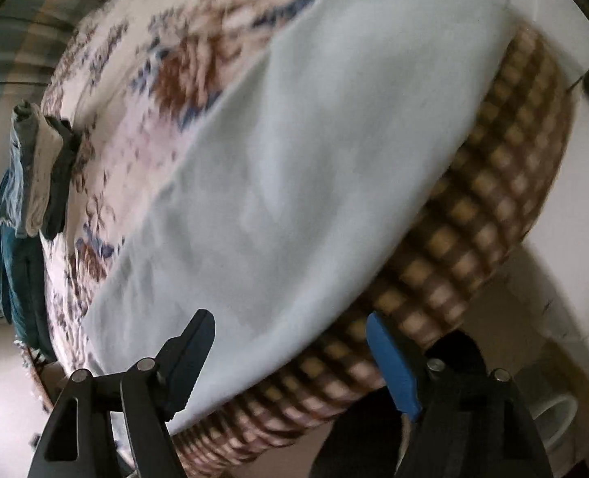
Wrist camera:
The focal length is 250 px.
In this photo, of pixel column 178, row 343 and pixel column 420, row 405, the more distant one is pixel column 178, row 343.
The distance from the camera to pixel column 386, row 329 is 0.10 metres.
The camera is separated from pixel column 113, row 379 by 0.07 metres.
